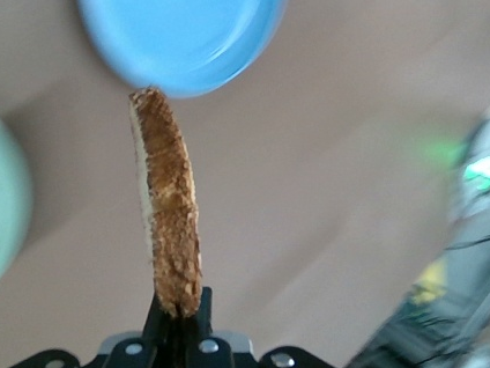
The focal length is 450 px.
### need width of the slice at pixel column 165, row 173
roughly 1.6 centimetres

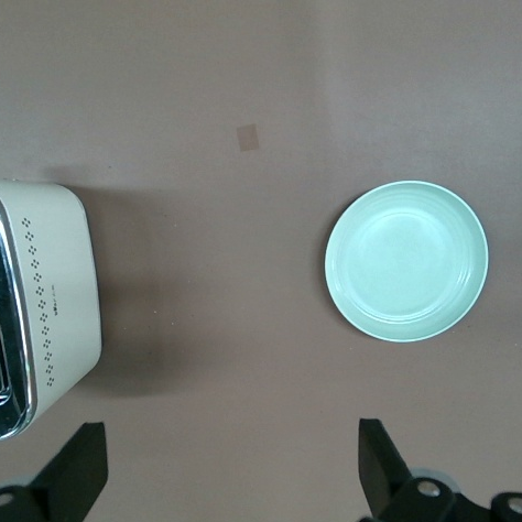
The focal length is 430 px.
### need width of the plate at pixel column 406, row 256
roughly 19.7 centimetres

